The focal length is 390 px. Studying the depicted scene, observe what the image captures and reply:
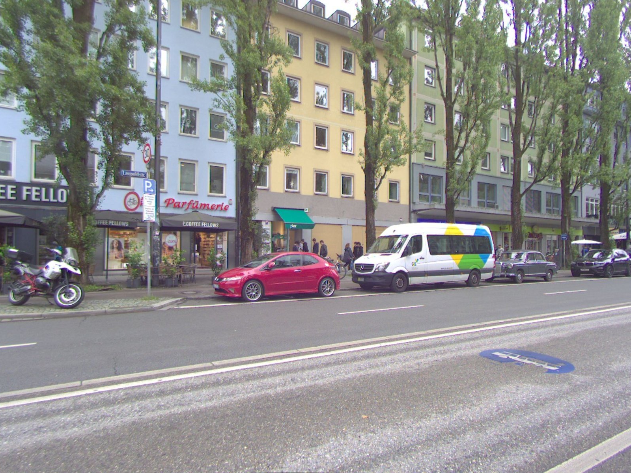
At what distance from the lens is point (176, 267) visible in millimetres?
15460

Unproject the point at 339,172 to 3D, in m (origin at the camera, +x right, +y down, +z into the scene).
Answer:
(1.66, -4.32, 27.33)

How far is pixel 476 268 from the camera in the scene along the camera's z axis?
17089 mm

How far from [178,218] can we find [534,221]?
3711 centimetres

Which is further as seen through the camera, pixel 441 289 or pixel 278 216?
pixel 278 216

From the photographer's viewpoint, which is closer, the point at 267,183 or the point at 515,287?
the point at 515,287

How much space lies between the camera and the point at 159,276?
17.2 meters

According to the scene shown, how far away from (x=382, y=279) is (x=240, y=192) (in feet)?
23.6

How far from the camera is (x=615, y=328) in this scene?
6715 mm

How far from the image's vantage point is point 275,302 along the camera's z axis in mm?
11589

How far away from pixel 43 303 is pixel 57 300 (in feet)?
1.09

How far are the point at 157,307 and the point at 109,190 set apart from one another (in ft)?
40.6

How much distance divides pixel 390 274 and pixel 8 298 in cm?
1144

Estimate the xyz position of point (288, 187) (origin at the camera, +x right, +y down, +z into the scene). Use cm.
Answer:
(-174, -306, 2513)

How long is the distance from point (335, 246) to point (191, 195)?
10304mm

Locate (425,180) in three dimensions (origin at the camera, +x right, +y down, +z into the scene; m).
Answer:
(8.87, -4.36, 32.01)

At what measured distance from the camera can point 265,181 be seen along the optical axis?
24.2m

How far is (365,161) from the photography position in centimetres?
2086

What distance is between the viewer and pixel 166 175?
2078 centimetres

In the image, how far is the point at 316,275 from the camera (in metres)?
12.5

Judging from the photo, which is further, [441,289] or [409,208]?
[409,208]

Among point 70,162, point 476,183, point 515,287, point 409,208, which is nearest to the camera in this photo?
point 70,162

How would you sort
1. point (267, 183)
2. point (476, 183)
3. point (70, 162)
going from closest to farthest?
point (70, 162), point (267, 183), point (476, 183)
